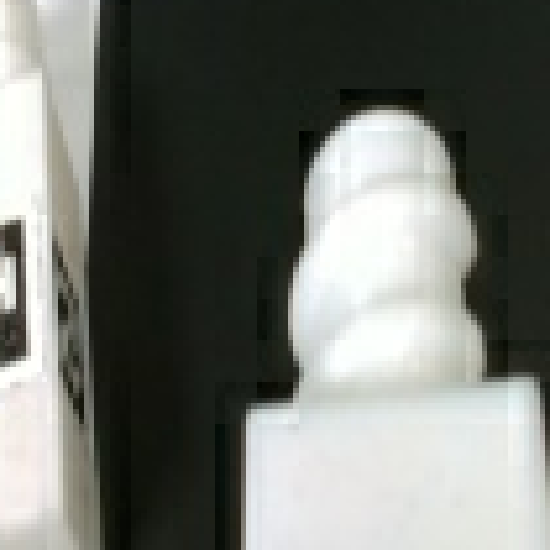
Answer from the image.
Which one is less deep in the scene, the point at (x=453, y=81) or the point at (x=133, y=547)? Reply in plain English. The nearer one is the point at (x=133, y=547).
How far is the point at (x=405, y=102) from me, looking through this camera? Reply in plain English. The camera is 219 mm from the point at (x=405, y=102).
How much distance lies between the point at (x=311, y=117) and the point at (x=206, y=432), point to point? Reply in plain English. approx 56 mm
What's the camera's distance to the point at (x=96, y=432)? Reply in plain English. Close to 198 mm.
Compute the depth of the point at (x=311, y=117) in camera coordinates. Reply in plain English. Close to 219 mm.
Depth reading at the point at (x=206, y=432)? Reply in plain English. It's 195 mm away.
